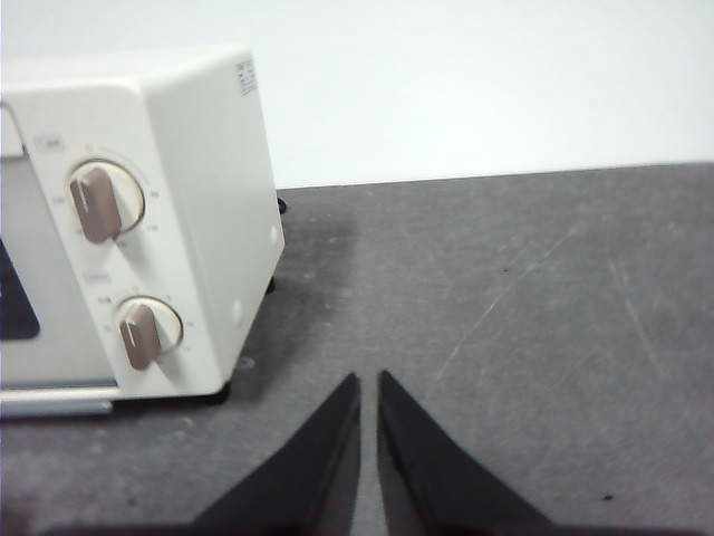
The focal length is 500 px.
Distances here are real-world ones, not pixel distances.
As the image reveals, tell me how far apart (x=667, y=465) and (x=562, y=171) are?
513 millimetres

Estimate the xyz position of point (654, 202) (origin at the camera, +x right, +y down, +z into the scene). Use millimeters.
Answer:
(331, -73, 580)

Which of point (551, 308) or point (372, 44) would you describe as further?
point (372, 44)

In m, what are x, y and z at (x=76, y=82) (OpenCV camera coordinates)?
(-0.130, -0.083, 0.227)

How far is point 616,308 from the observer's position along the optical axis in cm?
39.8

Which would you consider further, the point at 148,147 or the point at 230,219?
the point at 230,219

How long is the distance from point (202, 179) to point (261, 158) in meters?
0.13

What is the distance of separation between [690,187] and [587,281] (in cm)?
29.1

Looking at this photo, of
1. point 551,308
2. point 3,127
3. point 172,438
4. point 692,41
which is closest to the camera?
point 3,127

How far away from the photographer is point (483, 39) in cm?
62.2

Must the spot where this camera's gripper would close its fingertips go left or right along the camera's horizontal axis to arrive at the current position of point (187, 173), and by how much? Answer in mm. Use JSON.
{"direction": "left", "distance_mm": 94}

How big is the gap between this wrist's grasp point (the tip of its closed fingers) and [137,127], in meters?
0.18

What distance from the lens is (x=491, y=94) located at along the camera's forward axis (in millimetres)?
653

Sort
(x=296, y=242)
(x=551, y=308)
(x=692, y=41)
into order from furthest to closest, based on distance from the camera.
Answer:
1. (x=692, y=41)
2. (x=296, y=242)
3. (x=551, y=308)

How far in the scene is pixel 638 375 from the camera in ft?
1.08

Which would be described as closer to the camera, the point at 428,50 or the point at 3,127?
the point at 3,127

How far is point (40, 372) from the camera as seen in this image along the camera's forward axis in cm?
30.4

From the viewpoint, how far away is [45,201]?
250 millimetres

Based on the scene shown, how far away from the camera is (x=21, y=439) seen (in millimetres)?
319

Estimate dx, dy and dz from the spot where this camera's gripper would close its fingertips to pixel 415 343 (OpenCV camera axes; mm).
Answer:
(36, 28, 254)

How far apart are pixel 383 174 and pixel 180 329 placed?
0.48 meters

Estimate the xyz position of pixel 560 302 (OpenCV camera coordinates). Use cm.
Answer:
(15.9, 2.9, 41.3)

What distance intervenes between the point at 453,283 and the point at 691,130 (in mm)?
450

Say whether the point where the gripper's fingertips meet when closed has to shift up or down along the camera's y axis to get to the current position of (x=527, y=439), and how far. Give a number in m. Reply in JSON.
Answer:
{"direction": "down", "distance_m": 0.069}

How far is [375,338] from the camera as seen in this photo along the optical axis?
38.7 cm

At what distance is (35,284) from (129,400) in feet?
0.36

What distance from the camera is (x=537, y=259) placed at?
48.2 centimetres
